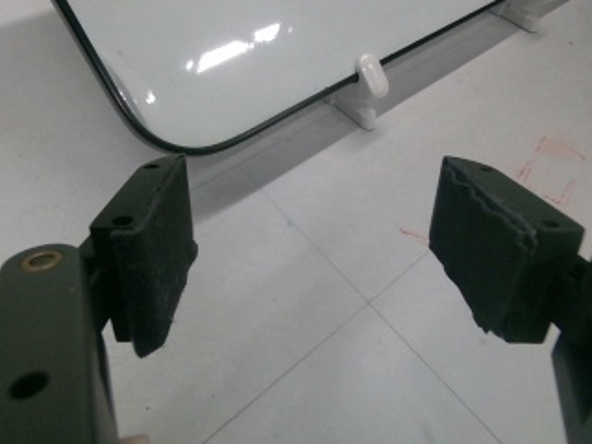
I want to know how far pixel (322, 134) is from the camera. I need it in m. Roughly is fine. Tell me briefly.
It's about 0.22 metres away.
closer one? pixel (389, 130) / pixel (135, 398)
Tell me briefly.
It's pixel (135, 398).
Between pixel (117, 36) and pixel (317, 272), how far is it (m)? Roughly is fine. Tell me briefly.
They're about 0.12 metres apart.
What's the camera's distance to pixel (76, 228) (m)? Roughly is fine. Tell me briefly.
Approximately 0.17 metres.
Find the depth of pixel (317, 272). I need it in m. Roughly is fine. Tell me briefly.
Its depth is about 0.17 metres.
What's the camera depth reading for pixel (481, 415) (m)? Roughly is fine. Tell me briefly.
Around 0.15 metres.
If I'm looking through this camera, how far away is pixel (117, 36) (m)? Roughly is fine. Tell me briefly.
Maybe 0.15 metres.
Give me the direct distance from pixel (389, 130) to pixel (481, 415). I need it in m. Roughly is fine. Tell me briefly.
That's roughly 0.15 metres.
